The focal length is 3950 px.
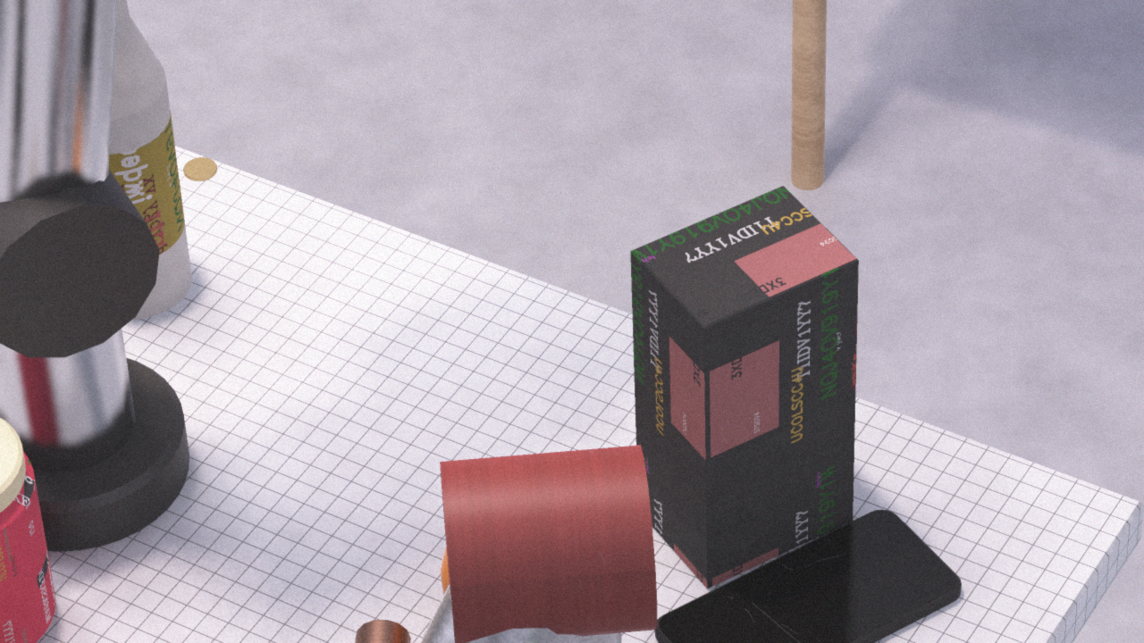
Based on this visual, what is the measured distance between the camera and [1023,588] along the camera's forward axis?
1935 millimetres

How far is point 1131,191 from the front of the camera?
3308 mm

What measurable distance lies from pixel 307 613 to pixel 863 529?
0.278 meters

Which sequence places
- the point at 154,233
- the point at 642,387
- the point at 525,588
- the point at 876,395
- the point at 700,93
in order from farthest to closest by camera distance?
the point at 700,93 > the point at 876,395 > the point at 154,233 > the point at 642,387 > the point at 525,588

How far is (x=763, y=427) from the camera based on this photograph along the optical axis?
1889 mm

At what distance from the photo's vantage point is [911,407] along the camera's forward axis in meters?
3.125

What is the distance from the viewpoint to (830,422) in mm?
1915

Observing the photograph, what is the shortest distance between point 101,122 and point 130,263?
0.240 feet

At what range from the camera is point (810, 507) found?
1.946 m

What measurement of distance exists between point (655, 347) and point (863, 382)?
1282mm

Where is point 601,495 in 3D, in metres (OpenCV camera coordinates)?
(0.011, 0.065, 1.477)

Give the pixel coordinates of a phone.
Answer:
[824,591]

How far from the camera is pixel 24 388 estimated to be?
192.9 cm

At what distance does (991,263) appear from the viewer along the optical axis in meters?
3.247

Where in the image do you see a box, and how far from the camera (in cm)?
(745,383), 186.2 cm

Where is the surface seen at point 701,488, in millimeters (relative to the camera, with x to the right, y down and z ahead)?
(62, 80, 1898)

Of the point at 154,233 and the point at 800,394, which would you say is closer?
the point at 800,394

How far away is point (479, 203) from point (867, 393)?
0.395 metres

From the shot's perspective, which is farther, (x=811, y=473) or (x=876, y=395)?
(x=876, y=395)
